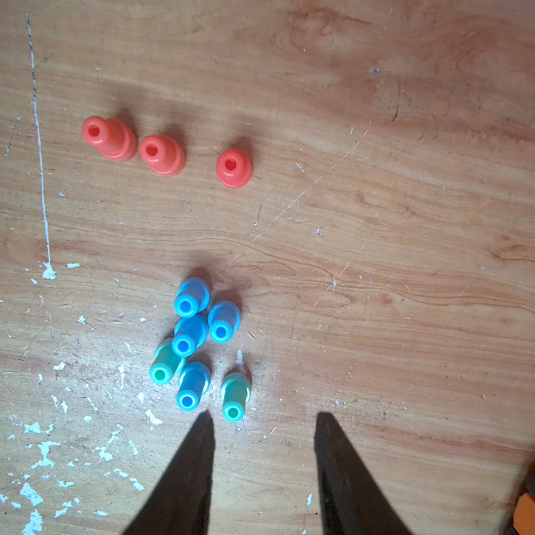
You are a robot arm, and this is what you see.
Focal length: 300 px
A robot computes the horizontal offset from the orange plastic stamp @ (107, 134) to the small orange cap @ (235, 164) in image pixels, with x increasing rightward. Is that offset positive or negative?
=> positive
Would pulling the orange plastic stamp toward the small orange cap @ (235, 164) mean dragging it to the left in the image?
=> no
